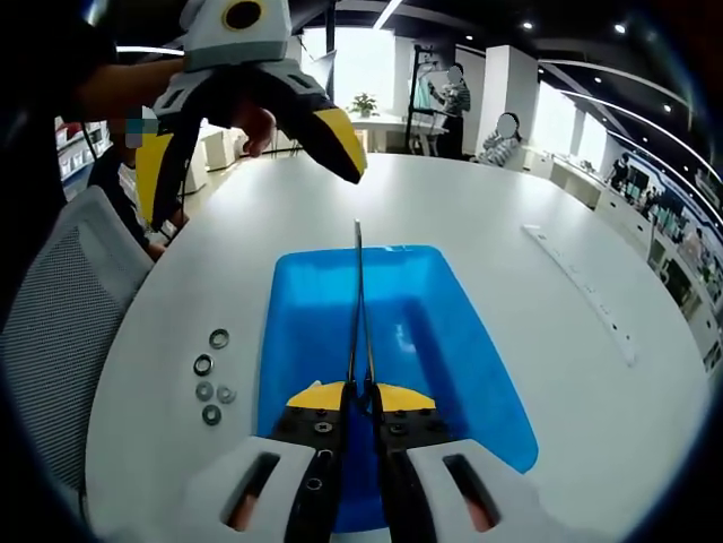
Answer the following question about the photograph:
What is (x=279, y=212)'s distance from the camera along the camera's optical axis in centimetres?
33.8

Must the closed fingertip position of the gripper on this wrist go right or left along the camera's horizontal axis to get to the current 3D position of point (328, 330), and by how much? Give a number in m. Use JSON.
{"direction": "left", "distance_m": 0.031}

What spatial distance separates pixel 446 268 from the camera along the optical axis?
0.531ft

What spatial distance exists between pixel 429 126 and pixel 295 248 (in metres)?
2.105

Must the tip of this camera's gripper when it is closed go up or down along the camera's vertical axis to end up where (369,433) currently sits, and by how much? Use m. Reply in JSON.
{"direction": "down", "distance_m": 0.033}

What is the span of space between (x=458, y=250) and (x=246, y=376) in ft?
0.851

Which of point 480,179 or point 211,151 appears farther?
point 211,151

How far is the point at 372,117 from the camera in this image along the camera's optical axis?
2422mm

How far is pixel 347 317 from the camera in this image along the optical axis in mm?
191

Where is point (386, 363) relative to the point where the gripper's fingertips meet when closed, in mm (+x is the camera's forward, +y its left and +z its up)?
(35, -13, 0)

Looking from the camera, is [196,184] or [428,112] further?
[196,184]

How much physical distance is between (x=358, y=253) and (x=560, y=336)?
0.712 ft

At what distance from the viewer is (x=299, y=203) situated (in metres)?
0.361

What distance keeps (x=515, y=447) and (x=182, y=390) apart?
21.7 centimetres

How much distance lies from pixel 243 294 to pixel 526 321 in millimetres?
276

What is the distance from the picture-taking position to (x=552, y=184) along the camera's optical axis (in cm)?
70.4

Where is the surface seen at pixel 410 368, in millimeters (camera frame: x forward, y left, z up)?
(157, -33, -64)

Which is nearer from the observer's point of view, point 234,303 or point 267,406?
point 267,406

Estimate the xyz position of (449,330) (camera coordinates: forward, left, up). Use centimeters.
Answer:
(15.5, -5.9, -3.8)

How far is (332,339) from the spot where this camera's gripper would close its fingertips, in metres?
0.058

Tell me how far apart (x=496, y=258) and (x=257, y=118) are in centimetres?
29.9

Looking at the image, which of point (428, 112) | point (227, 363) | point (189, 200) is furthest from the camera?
point (189, 200)

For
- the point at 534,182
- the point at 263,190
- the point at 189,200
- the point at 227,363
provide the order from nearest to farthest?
the point at 227,363
the point at 263,190
the point at 534,182
the point at 189,200

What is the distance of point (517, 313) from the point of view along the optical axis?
199 millimetres

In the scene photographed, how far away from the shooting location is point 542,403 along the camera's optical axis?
0.127m

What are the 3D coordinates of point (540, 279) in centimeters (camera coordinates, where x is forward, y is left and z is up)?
(23.9, -22.2, -0.4)

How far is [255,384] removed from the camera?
0.143 m
